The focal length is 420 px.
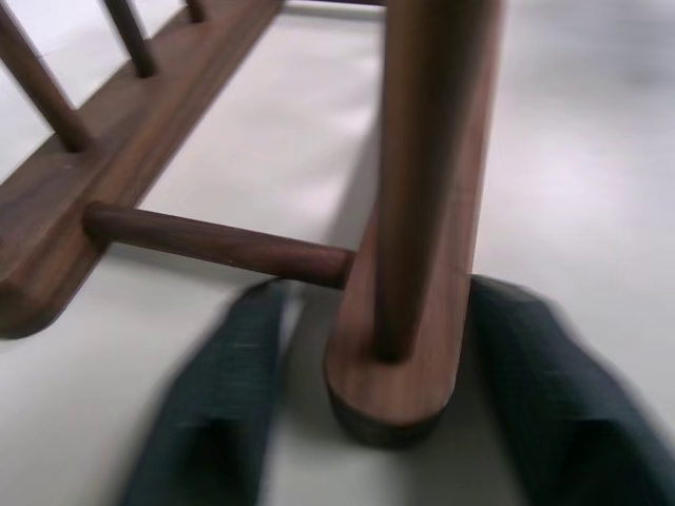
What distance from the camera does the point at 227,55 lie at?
0.551 feet

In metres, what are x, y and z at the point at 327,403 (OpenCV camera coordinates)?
(-0.002, 0.031, 0.086)

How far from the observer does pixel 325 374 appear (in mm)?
75

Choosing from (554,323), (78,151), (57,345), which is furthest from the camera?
(78,151)

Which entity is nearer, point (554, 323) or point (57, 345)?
point (554, 323)

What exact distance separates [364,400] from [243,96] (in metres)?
0.134

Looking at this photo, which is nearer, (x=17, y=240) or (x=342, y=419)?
(x=342, y=419)

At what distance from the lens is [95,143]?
0.126 metres

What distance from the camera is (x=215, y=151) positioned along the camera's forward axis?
0.470ft

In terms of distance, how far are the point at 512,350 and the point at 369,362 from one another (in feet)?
0.086

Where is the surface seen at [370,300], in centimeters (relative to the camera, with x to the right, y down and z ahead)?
(0.7, 0.9, 8.2)

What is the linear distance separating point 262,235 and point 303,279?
15 millimetres

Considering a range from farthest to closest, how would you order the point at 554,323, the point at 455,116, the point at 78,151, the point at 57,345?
the point at 78,151 > the point at 57,345 > the point at 554,323 > the point at 455,116

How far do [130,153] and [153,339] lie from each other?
6.0 centimetres

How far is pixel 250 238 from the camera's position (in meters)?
0.099

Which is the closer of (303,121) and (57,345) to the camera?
(57,345)

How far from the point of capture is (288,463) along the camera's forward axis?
0.260 feet

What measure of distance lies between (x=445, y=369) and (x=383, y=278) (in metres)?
0.024

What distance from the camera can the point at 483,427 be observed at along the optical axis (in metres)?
0.082

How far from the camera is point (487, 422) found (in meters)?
0.082

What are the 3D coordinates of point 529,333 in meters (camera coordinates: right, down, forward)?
(0.034, 0.014, 0.073)

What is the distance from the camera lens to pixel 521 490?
7.2 cm
